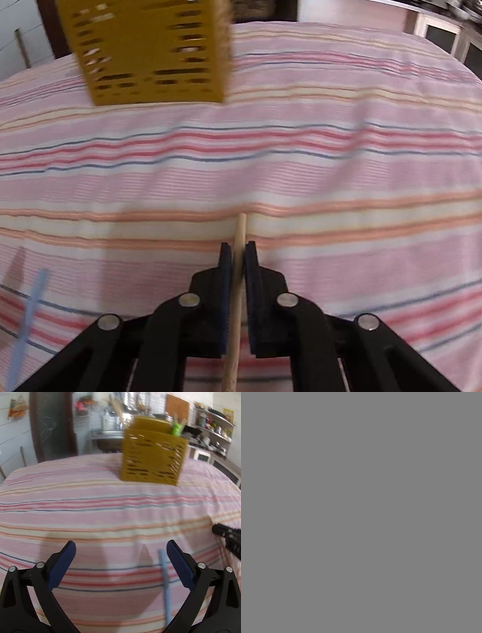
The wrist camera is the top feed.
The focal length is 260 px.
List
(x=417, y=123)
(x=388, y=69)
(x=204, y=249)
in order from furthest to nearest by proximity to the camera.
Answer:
(x=388, y=69), (x=417, y=123), (x=204, y=249)

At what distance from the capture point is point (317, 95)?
0.219 m

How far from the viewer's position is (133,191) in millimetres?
164

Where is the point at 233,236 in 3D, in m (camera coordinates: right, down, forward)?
(-0.004, 0.022, 0.142)

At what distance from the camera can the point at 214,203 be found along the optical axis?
0.510 feet

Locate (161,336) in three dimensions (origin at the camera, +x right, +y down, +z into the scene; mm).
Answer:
(-20, 36, 58)

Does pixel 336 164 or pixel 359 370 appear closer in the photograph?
pixel 359 370

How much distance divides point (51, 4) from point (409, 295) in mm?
1949

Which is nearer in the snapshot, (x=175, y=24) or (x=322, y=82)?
(x=175, y=24)

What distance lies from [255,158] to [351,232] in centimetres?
7.9

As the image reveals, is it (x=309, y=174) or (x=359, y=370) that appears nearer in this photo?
(x=359, y=370)

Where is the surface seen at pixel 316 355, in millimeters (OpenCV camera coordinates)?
(18, 38, 52)

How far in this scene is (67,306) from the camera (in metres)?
0.117

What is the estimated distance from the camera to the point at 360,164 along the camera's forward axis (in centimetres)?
16.6

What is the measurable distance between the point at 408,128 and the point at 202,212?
0.603ft

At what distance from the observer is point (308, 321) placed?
2.55 inches

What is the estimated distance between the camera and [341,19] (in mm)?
836

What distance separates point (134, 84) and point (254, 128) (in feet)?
0.418

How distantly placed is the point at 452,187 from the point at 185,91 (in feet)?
0.783

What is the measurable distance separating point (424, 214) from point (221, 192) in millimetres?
133

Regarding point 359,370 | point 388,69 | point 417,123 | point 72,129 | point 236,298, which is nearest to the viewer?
point 359,370

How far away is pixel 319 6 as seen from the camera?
78.1cm

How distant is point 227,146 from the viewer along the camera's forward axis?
0.602 feet
